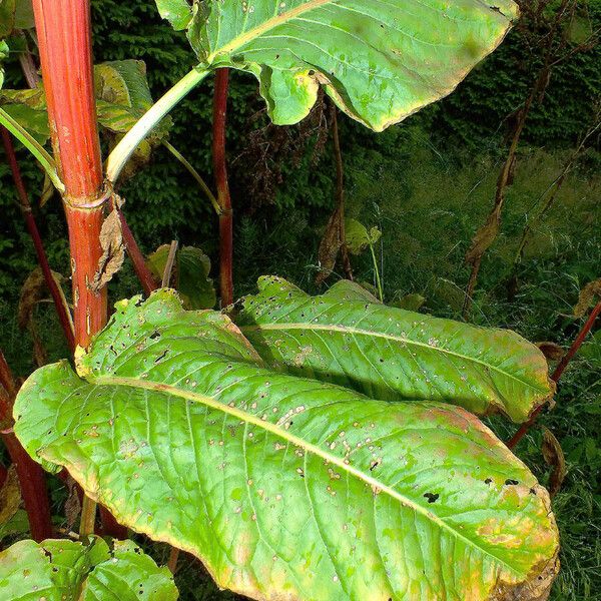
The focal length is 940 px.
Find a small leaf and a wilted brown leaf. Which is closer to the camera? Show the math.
Small leaf: at (394, 350), depth: about 57.7 cm
Wilted brown leaf: at (109, 250), depth: about 42.1 cm
Compare the depths: 42.1 < 57.7
Answer: wilted brown leaf
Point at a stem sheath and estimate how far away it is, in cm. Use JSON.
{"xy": [150, 122], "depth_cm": 41.9}
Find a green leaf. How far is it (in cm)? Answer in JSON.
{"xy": [286, 470], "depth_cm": 39.0}
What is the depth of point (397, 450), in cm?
38.9
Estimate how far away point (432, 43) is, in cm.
46.6
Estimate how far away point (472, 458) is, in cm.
38.6
